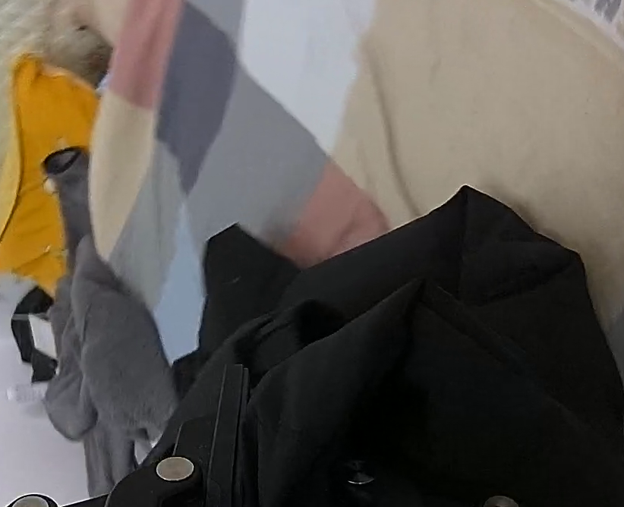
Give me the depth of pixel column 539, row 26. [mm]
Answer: 204
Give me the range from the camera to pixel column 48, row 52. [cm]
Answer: 85.2
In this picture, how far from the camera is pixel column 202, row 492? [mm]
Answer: 69
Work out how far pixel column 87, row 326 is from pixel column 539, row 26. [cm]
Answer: 69.6
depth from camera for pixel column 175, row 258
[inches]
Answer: 22.2
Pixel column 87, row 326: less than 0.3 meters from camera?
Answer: no
